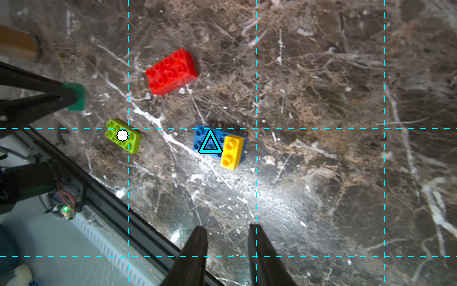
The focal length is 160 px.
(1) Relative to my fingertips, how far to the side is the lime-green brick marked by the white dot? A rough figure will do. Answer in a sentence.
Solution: Lining my fingers up with the lime-green brick marked by the white dot takes a sideways move of 17 centimeters to the left.
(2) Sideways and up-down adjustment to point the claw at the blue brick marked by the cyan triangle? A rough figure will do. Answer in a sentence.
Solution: The horizontal and vertical correction to target the blue brick marked by the cyan triangle is 2 centimeters to the left and 0 centimeters up.
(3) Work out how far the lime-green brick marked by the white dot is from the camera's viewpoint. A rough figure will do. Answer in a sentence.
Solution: The lime-green brick marked by the white dot lies at roughly 26 centimeters from the camera.
